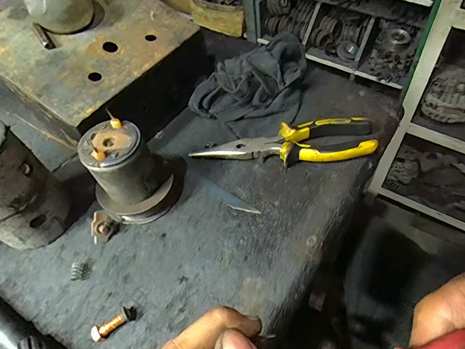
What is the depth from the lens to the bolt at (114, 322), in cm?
25.6
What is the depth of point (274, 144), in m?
0.34
